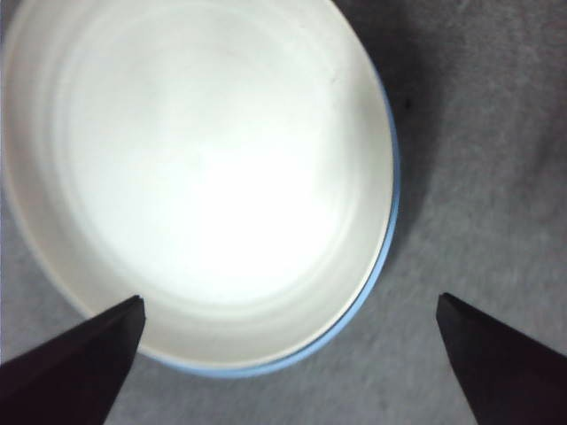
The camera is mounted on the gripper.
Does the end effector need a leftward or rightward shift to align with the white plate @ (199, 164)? left
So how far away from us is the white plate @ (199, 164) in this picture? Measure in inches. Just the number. 8.6
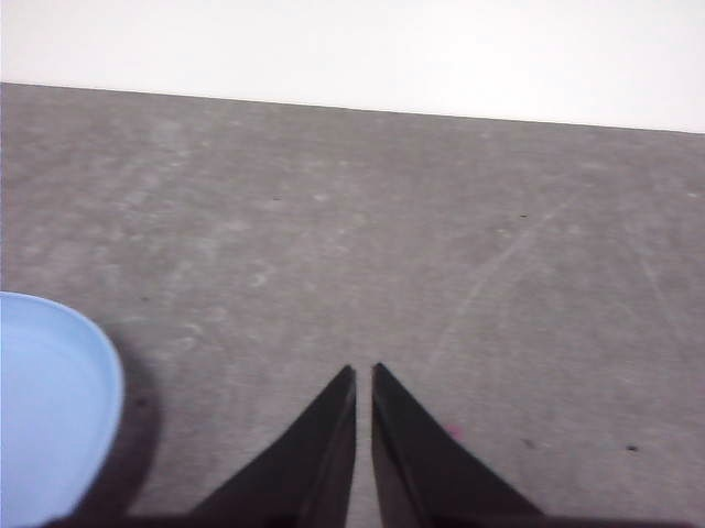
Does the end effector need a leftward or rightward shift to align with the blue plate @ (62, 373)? left
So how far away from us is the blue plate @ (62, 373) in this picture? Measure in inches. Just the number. 10.4
